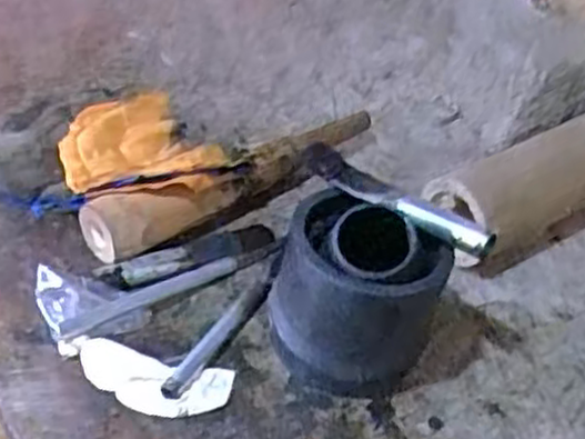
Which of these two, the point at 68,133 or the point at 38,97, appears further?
the point at 38,97

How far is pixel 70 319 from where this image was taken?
564 mm

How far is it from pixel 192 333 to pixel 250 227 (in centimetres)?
11.9

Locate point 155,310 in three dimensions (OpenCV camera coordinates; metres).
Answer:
(-0.097, 0.065, 0.590)

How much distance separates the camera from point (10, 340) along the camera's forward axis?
56.4 cm

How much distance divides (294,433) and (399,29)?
52.4 cm

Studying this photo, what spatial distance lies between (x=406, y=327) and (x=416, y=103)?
0.355 m

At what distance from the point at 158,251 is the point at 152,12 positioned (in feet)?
1.168

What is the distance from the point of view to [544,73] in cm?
73.0

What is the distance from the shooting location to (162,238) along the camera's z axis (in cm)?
62.7

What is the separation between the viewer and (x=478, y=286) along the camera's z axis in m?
0.667

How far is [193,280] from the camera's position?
0.615 metres

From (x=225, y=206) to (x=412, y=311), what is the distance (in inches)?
7.52

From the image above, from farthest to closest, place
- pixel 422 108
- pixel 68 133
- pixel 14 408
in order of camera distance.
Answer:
pixel 422 108
pixel 68 133
pixel 14 408

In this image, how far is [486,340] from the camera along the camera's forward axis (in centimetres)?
62.4

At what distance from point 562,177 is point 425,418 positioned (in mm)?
229

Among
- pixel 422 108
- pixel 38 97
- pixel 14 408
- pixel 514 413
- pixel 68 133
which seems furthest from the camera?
pixel 422 108

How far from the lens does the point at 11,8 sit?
33.89 inches

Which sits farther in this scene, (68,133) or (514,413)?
(68,133)

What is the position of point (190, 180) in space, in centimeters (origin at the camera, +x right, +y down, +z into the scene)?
(-7.6, -2.9, 61.9)

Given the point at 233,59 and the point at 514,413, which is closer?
the point at 514,413

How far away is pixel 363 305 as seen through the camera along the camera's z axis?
20.70 inches

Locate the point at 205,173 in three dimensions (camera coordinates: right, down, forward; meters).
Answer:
(-0.064, -0.034, 0.624)
